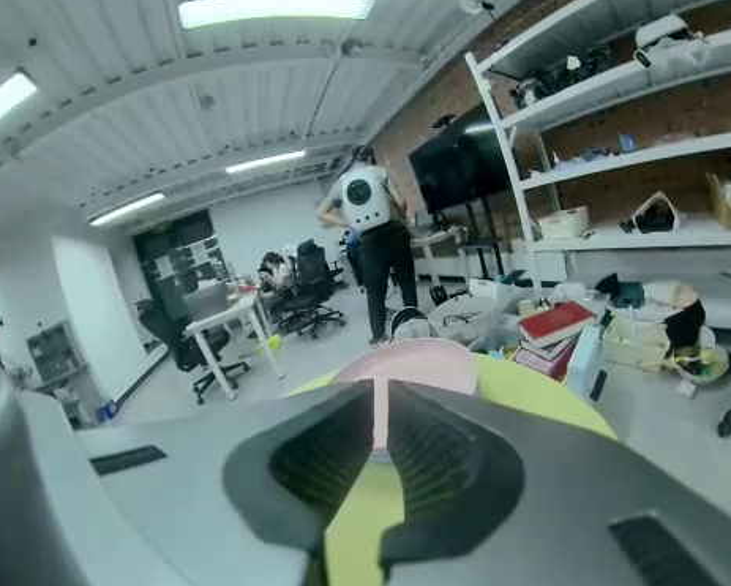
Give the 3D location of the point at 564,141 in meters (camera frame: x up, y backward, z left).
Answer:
(1.133, -1.247, -1.527)

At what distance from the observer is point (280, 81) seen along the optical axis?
6.269 feet

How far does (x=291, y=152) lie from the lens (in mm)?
3251

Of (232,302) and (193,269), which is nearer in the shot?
(232,302)

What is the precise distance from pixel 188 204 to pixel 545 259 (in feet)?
18.512

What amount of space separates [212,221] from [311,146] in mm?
2608

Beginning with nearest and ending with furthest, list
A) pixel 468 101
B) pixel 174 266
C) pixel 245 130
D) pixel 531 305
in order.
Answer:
pixel 531 305 → pixel 468 101 → pixel 245 130 → pixel 174 266

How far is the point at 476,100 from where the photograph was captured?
1.723m

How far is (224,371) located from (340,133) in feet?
13.298

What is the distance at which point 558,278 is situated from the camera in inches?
69.01

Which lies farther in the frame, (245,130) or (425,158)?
(245,130)

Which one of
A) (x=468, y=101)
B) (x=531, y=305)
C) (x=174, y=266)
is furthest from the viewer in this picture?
(x=174, y=266)

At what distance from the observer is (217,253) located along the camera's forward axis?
4.553m

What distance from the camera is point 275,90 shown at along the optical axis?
6.736 ft

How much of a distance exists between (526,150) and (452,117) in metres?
0.739

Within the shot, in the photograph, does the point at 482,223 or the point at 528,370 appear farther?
the point at 482,223

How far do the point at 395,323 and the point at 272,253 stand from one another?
236.7 cm

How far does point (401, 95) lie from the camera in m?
2.346

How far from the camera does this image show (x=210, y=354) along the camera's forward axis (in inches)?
74.13

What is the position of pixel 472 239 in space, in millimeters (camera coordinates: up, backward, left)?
(516, -2160, -1056)

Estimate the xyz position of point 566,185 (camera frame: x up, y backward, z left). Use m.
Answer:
(0.822, -1.405, -1.600)

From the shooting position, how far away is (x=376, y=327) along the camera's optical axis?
2.081 meters

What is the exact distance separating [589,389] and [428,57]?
3109 mm
